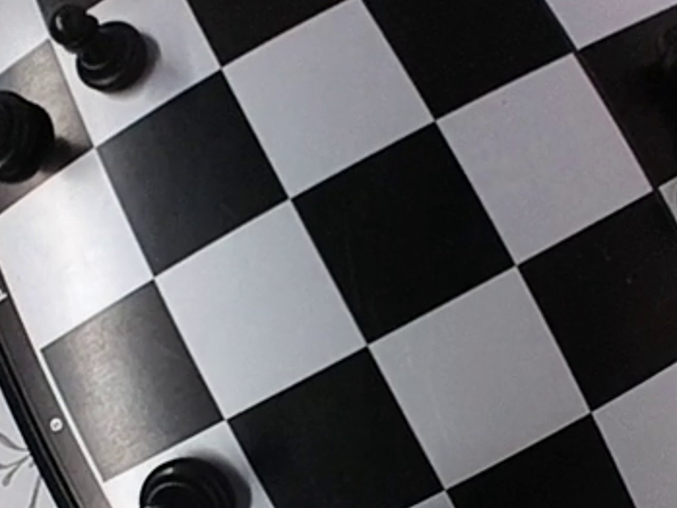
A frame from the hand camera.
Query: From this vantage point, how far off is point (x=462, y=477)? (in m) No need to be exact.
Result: 0.12 meters
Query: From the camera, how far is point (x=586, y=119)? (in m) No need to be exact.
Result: 0.12 meters
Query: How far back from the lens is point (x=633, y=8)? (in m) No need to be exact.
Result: 0.12 meters
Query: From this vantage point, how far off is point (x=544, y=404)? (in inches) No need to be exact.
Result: 5 inches
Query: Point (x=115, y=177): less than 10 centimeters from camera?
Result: No
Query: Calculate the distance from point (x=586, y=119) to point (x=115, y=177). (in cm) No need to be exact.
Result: 10 centimeters
